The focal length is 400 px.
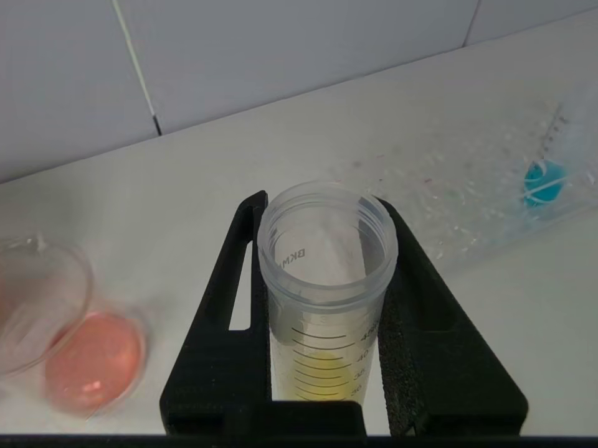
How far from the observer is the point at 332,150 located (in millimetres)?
417

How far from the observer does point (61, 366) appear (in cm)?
28.6

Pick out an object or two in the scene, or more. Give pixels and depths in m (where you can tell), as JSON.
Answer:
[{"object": "beaker", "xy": [20, 305]}, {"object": "blue-liquid tube", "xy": [543, 182], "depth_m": 0.330}]

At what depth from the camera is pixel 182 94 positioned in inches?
15.85

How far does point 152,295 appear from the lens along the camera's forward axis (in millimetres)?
322

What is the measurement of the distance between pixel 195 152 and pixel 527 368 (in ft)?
1.138

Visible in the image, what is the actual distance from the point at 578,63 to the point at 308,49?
35.0cm

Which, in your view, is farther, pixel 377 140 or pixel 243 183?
pixel 377 140

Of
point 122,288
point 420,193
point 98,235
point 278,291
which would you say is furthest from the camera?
point 420,193

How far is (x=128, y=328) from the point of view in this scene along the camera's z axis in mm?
303

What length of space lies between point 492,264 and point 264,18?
305 millimetres

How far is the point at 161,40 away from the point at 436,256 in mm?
307

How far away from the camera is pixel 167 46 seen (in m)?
0.358

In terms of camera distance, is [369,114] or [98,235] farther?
[369,114]

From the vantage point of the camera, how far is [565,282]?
337mm

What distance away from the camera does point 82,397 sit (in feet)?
0.904

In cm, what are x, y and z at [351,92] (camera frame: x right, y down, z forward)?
(6.1, -15.5, 47.3)

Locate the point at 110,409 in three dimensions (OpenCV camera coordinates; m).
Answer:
(-0.131, 0.129, 0.273)
